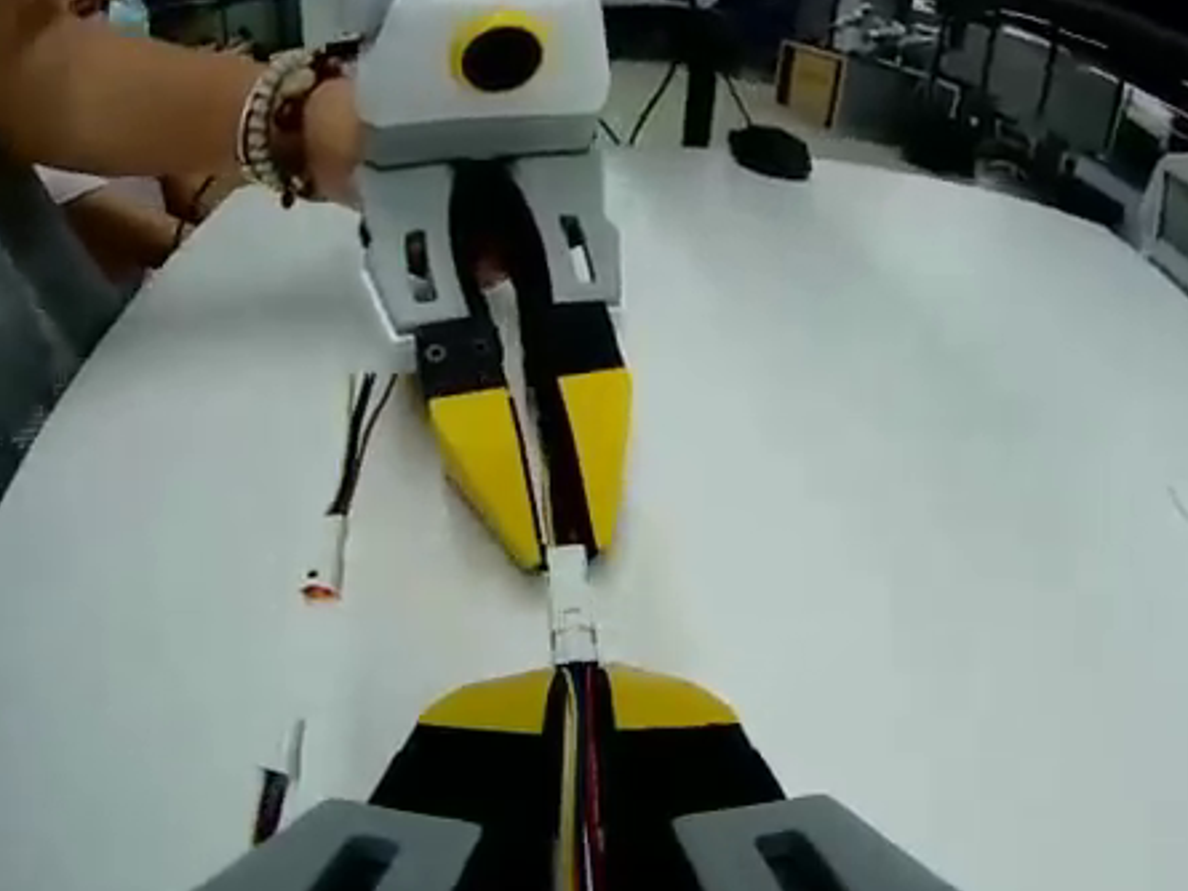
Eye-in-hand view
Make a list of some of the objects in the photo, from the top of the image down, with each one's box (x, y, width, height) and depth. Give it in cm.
1. beaded bracelet: [238, 40, 120, 168]; 18.7 cm
2. black computer mouse: [729, 125, 83, 56]; 42.8 cm

